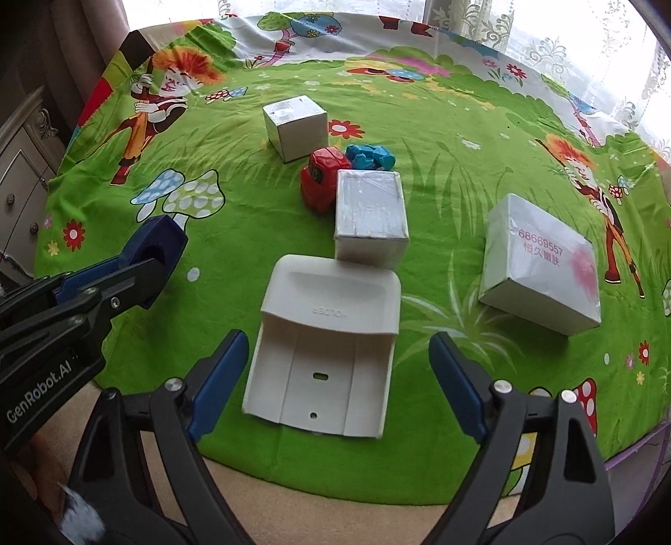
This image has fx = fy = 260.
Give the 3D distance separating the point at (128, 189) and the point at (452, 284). My estimate is 28.7 centimeters.
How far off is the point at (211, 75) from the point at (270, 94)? approx 15.1 centimeters
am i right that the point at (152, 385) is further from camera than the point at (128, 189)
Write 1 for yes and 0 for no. 0
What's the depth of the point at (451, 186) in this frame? About 17.9 centimeters.
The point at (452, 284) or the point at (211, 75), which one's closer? The point at (452, 284).
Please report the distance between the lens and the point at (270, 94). Its depth is about 25.3 centimeters.
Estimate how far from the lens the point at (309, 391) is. 11.4 centimeters, roughly.
